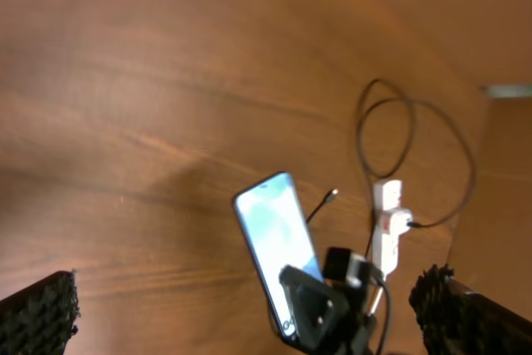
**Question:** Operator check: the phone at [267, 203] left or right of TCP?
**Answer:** right

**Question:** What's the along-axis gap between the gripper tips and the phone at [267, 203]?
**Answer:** 21.0 centimetres

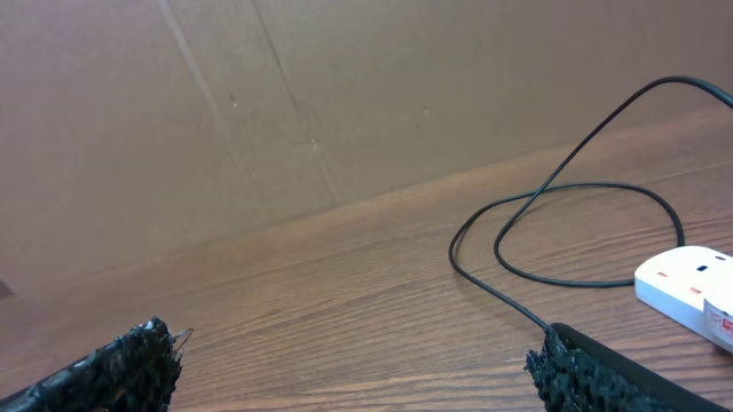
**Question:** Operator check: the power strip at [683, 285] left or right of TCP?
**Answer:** right

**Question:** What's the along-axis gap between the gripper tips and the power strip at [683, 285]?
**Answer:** 14.4 centimetres

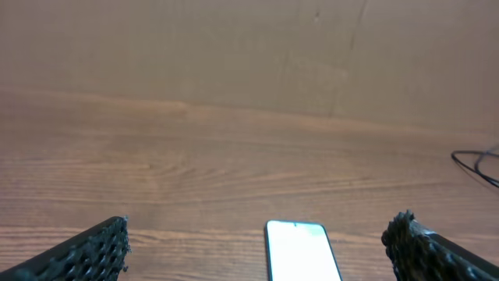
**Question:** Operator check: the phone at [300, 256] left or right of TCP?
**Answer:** right

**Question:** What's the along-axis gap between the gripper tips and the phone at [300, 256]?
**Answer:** 12.4 centimetres

